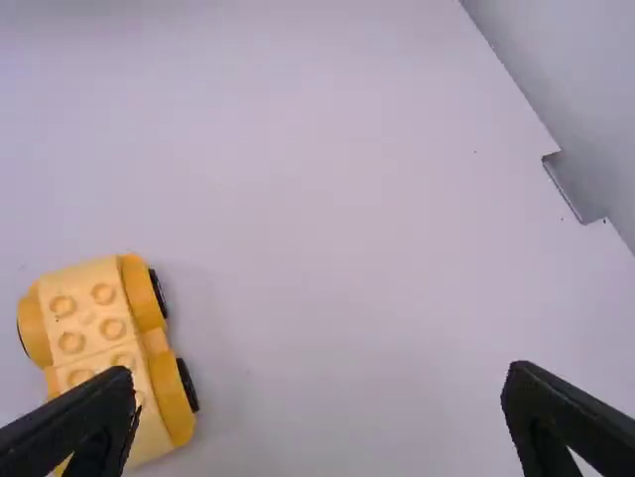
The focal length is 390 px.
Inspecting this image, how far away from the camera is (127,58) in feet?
0.872

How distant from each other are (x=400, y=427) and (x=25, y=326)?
18.9 centimetres

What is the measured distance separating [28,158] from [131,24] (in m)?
0.126

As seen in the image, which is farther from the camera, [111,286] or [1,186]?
[1,186]

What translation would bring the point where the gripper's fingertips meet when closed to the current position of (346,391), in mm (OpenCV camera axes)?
(15, 47, 120)

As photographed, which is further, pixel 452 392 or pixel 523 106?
pixel 523 106

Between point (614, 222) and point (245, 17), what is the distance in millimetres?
350

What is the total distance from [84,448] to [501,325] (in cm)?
24.1

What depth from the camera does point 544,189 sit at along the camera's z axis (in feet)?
1.017

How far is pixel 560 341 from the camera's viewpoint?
0.258m

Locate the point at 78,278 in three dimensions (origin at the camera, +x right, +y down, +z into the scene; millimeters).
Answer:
(-105, 16, 169)

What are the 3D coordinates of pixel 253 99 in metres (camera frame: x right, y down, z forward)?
(-0.046, -0.102, 0.277)

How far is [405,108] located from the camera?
1.010ft

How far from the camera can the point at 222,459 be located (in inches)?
7.42

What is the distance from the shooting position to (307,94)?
0.290 m

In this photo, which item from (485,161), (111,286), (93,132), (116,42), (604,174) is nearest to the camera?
(111,286)

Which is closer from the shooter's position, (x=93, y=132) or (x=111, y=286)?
(x=111, y=286)

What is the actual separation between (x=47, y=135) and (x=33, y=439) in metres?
0.226

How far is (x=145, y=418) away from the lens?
0.509 ft

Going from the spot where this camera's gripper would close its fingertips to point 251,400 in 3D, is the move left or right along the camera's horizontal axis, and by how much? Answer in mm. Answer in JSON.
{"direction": "left", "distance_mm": 36}

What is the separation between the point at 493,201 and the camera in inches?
11.50

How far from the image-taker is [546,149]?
33.0 cm

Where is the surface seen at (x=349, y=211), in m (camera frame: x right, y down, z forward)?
(0.021, -0.021, 0.259)

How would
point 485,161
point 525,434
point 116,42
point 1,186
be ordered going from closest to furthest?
1. point 525,434
2. point 1,186
3. point 116,42
4. point 485,161

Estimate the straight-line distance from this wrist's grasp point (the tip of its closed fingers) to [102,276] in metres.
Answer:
0.124

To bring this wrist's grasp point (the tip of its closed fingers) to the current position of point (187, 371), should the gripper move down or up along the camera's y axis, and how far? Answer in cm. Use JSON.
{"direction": "down", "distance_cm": 2.5}

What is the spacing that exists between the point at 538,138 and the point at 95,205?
34.2cm
